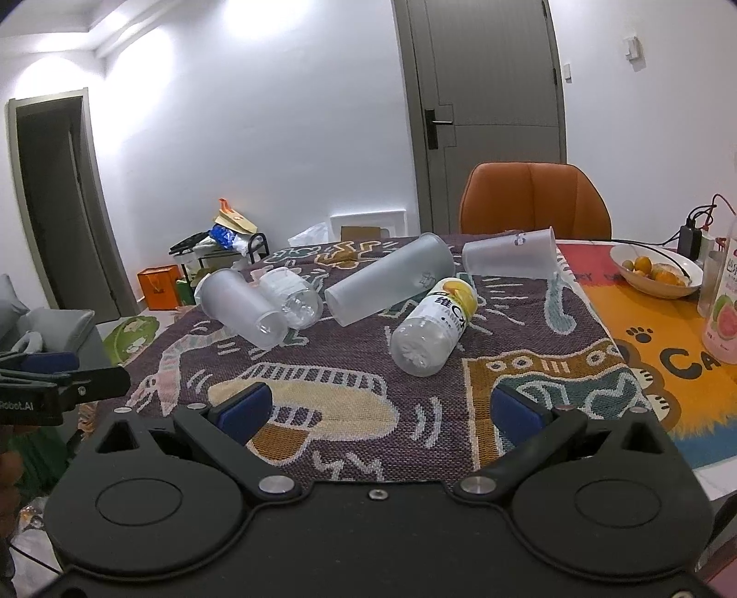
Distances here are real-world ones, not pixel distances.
Going straight from the spot at x=586, y=65 to the spot at x=186, y=161 covers 95.0 inches.
The distance between the lens and the spot at x=586, y=65 is 41.1 inches.
The range from the camera to the spot at x=186, y=161 is 76.4 inches.
The Euclidean distance from the spot at x=591, y=76 to the spot at x=108, y=238 measures 128.9 inches.
In camera coordinates, the spot at x=591, y=76 has a depth of 41.0 inches.
The estimated depth of the spot at x=612, y=380 from the camera is 10.8 inches.
The estimated distance from the spot at x=409, y=348 to the spot at x=612, y=380 is 8.3 inches.
The spot at x=409, y=348 has a depth from the camera of 13.2 inches.
